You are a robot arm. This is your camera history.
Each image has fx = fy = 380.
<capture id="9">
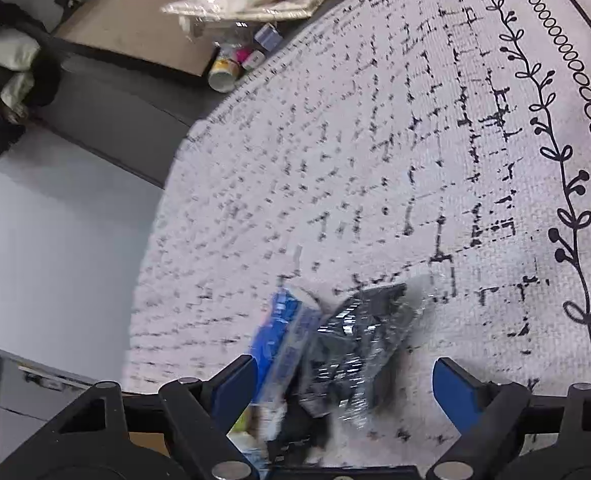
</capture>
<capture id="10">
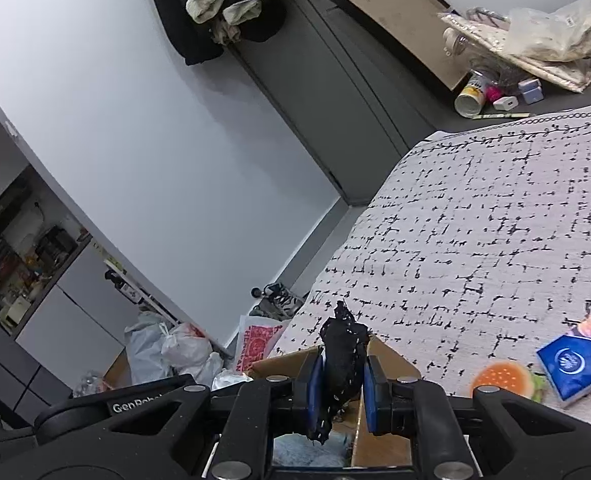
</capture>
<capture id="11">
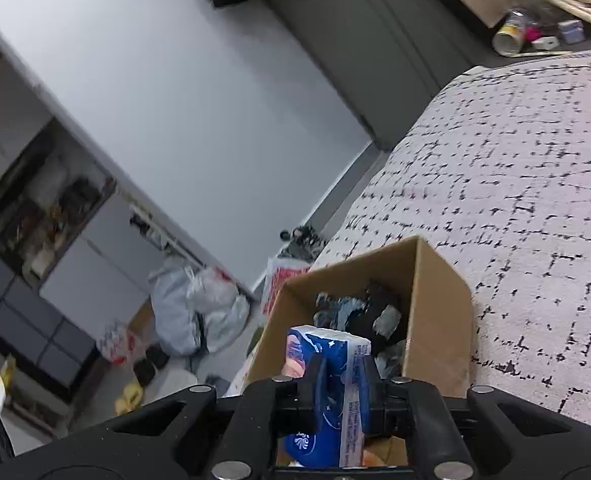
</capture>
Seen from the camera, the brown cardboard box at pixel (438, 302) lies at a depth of 9.3 inches.
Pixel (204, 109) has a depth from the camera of 52.9 inches.
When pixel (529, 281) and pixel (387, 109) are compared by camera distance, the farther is pixel (387, 109).
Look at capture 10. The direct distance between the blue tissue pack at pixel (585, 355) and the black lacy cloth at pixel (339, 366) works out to 8.3 inches.
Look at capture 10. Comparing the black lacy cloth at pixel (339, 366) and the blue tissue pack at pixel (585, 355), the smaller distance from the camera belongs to the black lacy cloth.
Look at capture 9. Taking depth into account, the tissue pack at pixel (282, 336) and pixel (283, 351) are 0.4 inches apart.
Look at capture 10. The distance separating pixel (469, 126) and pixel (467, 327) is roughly 21.8 inches.
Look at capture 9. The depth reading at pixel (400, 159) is 9.2 inches.
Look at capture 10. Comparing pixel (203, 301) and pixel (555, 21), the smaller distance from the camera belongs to pixel (555, 21).
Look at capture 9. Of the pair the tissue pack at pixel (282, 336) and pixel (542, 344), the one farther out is the tissue pack at pixel (282, 336).
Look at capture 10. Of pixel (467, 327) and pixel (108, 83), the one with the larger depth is pixel (108, 83).
